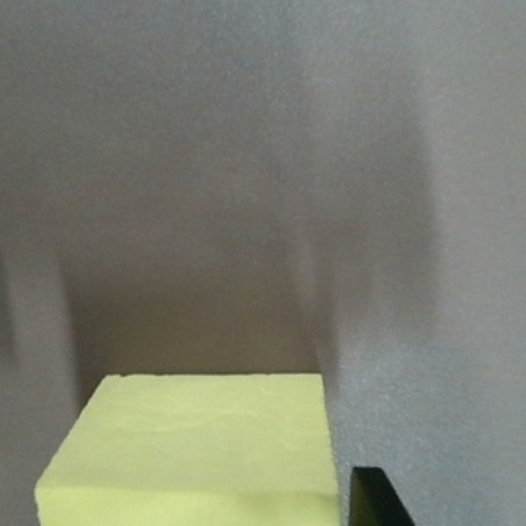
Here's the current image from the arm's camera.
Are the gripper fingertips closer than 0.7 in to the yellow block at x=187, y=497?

No.

